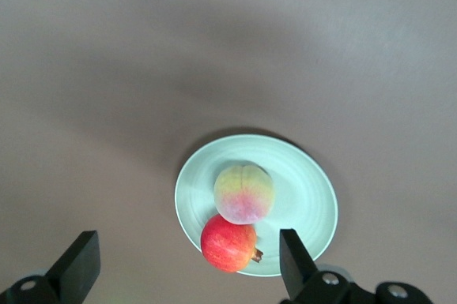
Q1. I need to center on the pomegranate at pixel (228,242). Shift left or right? Tell me briefly.
A1. Right, as far as I can tell.

Q2. Is the pomegranate at pixel (228,242) still farther away than 400 millimeters along the line the tool tip is pointing? Return a boolean.
A2. false

Q3. Report the pomegranate at pixel (228,242)'s offset above or below the gripper's aim line in the gripper's own frame. Tell me briefly.
A3. Move 125 millimeters down.

